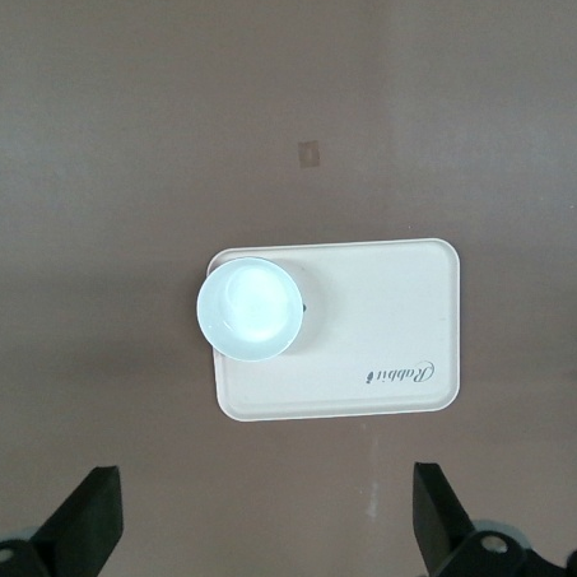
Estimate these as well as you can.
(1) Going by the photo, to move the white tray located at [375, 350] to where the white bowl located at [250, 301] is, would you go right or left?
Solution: left
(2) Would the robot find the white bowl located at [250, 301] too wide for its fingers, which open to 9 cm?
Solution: Yes.
